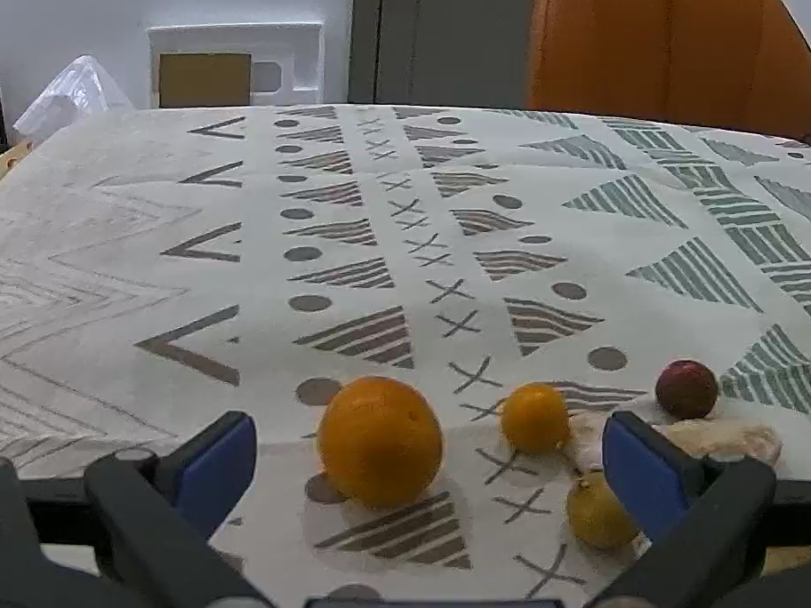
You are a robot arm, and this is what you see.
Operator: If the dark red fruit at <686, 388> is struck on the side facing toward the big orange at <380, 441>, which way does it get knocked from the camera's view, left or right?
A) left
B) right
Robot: B
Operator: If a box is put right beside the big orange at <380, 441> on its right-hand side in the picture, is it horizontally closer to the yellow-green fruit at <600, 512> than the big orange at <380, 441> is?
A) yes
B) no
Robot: A
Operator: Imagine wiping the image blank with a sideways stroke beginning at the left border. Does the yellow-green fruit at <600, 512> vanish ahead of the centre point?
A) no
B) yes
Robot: A
